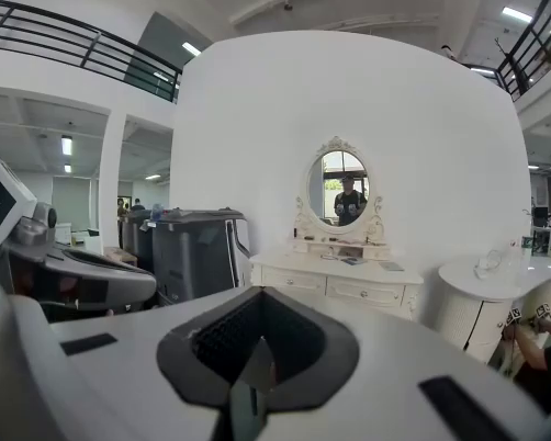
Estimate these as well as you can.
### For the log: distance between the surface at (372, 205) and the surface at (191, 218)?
1172 millimetres

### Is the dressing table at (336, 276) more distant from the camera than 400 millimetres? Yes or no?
Yes

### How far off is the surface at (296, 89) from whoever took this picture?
1196 millimetres

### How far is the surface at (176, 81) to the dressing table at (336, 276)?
3556 millimetres

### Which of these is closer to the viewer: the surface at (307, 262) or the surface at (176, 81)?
The surface at (307, 262)

